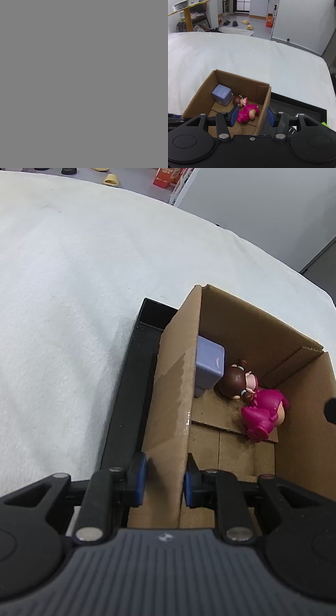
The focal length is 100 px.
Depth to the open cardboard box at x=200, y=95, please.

Approx. 20.3 cm

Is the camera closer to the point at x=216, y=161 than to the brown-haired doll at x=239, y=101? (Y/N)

Y

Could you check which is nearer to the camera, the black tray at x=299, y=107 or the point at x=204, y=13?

The black tray at x=299, y=107

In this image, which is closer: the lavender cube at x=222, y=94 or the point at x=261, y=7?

The lavender cube at x=222, y=94

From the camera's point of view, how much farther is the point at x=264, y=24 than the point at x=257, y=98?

Approx. 160.1 cm

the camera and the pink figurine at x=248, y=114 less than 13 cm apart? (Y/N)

N

